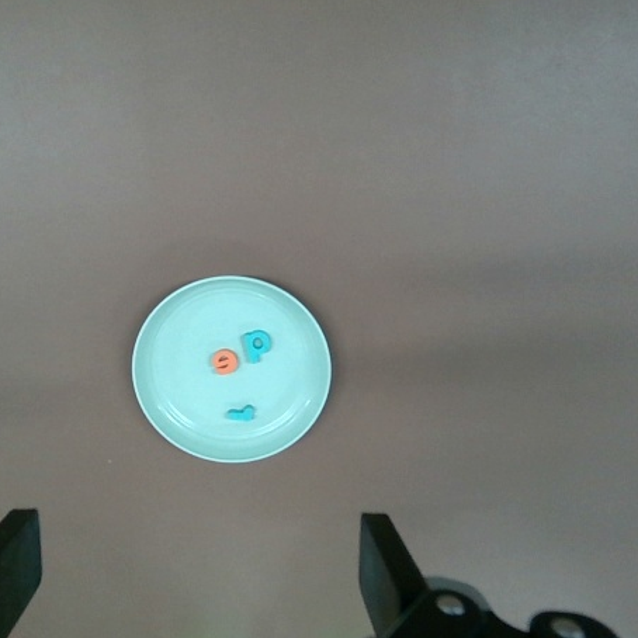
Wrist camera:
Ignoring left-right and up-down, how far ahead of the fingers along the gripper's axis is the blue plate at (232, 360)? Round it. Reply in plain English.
Only counting the approach direction, the blue plate at (232, 360) is forward of the fingertip plane by 16 inches.
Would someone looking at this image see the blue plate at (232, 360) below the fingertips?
No.
